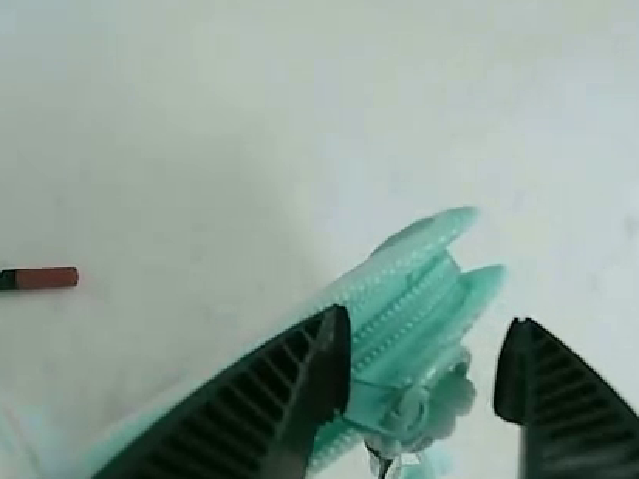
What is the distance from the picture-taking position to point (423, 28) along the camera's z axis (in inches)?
12.78

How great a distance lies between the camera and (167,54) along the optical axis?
0.33 metres

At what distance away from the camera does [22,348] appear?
12.04 inches

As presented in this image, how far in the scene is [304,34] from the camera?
0.33 meters

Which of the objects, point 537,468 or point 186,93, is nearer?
point 537,468

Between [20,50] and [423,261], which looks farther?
[20,50]

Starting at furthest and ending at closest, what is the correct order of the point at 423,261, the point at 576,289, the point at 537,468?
the point at 576,289
the point at 423,261
the point at 537,468

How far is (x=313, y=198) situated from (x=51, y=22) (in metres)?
0.14

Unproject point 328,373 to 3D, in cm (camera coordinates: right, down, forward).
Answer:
(0.2, 2.5, 12.9)

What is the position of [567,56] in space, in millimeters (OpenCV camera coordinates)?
(117, -87, 320)

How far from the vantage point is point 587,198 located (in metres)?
0.31

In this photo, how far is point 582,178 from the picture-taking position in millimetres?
310

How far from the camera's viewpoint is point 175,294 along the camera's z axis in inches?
12.14

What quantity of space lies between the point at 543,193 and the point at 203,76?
16.4cm

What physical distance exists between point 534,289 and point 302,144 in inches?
4.84

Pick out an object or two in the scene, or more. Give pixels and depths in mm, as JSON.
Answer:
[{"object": "white table", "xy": [178, 48], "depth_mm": 326}, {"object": "mint-green fabric pouch", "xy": [416, 286], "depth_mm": 157}]

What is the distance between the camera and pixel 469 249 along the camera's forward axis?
30.5 centimetres

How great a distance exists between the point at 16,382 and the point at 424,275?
0.705 ft
